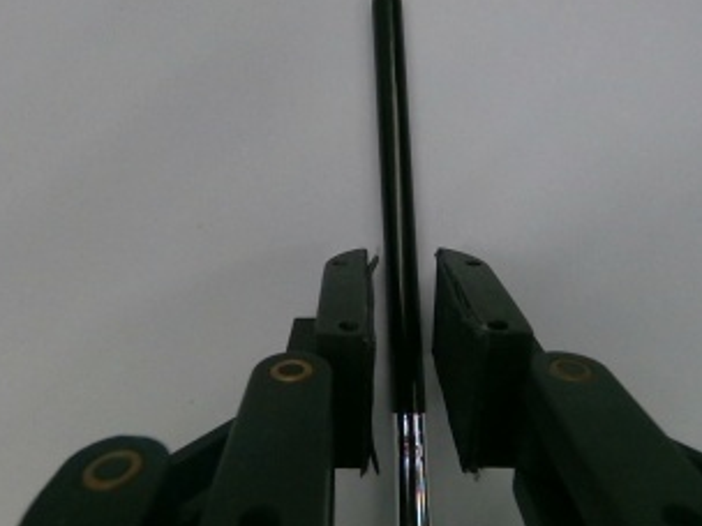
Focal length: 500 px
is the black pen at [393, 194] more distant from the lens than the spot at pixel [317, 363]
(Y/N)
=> Y
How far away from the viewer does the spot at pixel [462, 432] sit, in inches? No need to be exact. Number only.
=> 3
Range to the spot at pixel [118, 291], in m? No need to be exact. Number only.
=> 0.12
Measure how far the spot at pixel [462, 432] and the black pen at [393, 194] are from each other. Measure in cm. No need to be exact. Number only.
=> 6
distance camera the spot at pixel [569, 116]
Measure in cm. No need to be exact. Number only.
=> 12
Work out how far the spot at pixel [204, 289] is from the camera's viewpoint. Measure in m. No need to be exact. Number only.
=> 0.12
